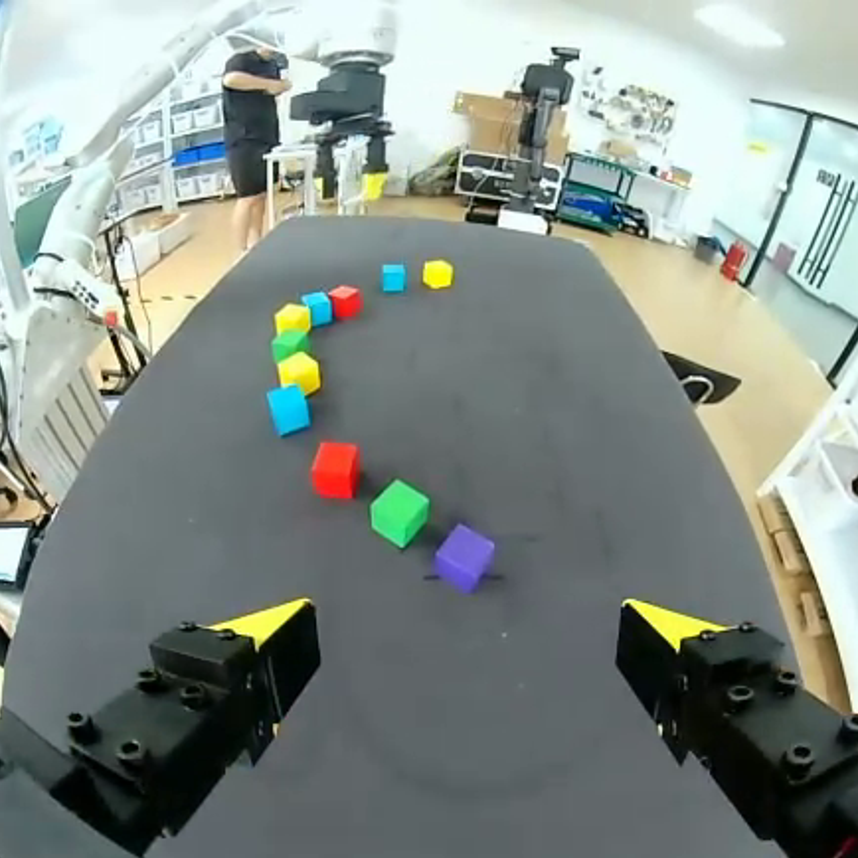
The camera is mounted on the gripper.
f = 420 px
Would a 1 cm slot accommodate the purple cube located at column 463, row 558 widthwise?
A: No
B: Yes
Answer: A: No
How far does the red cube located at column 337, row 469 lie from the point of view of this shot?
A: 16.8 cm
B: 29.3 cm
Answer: B: 29.3 cm
